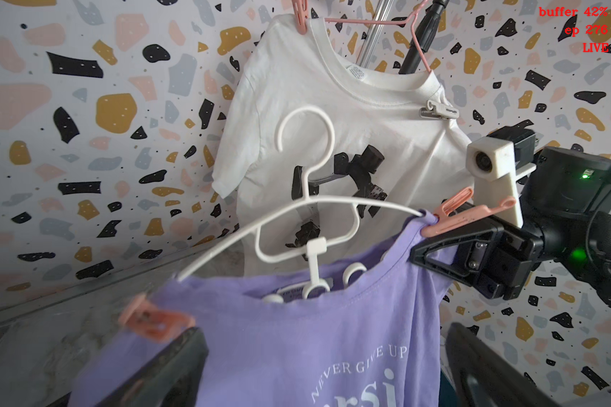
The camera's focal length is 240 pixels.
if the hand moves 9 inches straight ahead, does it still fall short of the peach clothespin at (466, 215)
nope
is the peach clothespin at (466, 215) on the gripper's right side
yep
